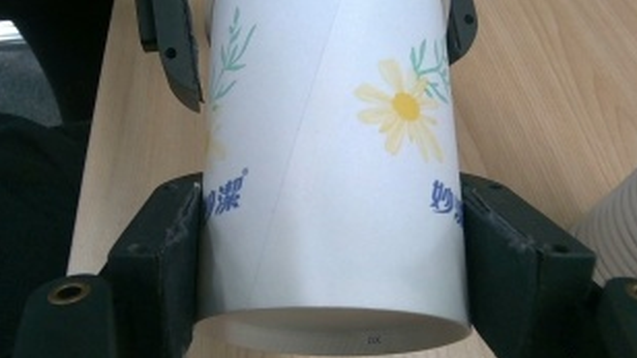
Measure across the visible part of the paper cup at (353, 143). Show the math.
Physical span: about 4.6 cm
Edges: (209, 143), (453, 143)
Apparent span = 453 - 209 = 244 px
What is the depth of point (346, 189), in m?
0.072
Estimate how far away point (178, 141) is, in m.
0.269
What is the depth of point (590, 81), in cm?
30.0
